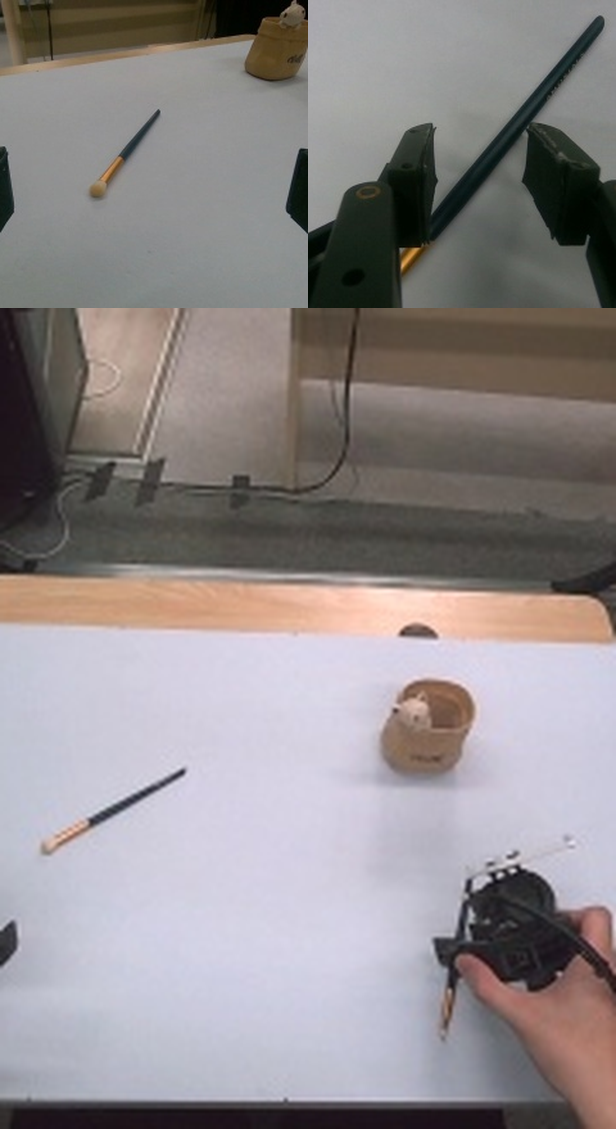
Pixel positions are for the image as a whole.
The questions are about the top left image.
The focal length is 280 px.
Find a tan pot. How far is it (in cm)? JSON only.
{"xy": [279, 55], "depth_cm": 39.9}
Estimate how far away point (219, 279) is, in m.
0.166
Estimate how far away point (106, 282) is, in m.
0.162
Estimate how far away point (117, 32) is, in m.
1.707
